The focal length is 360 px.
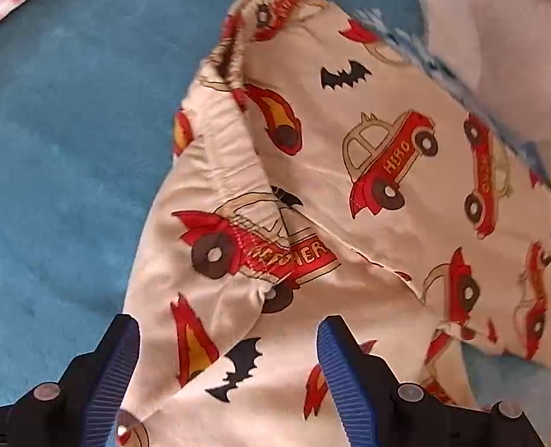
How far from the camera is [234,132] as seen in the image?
159mm

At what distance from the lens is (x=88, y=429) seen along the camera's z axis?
0.061 m

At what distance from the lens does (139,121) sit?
0.176 meters

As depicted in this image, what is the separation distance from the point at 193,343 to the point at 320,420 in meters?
0.075

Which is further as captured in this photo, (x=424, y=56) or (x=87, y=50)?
(x=424, y=56)

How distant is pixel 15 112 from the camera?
153 mm

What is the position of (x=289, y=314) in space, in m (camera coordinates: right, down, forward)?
(0.007, 0.042, 0.165)

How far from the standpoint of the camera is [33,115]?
0.513ft

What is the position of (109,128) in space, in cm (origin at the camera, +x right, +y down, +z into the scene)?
(-8.5, -5.0, 17.0)

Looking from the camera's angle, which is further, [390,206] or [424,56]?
[424,56]

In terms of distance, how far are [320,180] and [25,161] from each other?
0.155 meters

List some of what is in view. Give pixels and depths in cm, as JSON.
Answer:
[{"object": "blue floral blanket", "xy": [30, 176], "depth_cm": 15.3}]

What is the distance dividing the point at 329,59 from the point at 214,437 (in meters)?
0.218

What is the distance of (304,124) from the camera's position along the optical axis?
18.7cm

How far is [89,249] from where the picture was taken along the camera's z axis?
15.9cm

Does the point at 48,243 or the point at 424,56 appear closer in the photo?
the point at 48,243

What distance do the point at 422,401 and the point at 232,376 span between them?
0.103m

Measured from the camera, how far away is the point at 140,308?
0.463ft
